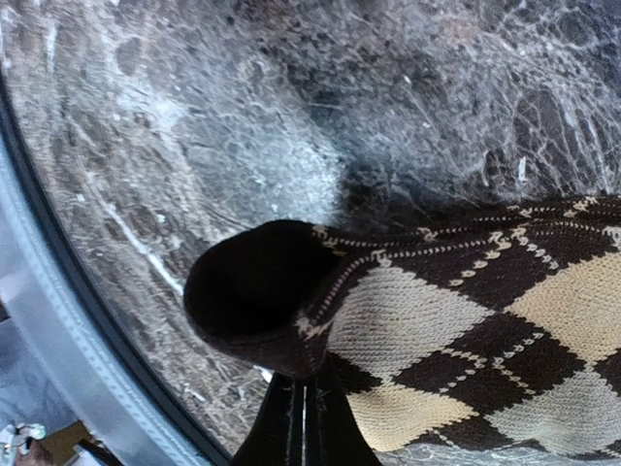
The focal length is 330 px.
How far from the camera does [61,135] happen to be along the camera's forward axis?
0.476 feet

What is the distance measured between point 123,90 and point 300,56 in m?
0.078

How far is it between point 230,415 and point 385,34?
0.192 m

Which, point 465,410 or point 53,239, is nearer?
point 465,410

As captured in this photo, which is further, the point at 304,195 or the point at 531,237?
the point at 304,195

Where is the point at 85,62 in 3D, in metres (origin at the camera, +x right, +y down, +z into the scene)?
(-0.098, -0.078, 0.116)

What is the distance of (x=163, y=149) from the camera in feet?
0.371

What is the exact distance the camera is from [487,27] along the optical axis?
0.187ft

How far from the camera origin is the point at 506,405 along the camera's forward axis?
0.078 m

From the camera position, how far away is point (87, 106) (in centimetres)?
12.6

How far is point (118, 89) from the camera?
113 mm

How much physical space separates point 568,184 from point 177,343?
178mm

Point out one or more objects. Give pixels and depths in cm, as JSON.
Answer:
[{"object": "dark brown argyle sock", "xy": [466, 321], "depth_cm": 7.5}]

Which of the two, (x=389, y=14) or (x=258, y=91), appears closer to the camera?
(x=389, y=14)

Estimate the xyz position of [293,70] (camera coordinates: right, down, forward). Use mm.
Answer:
(-2, -44, 82)

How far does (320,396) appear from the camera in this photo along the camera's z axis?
0.055 m

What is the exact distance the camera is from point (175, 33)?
0.092m

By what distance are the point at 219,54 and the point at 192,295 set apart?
71 millimetres
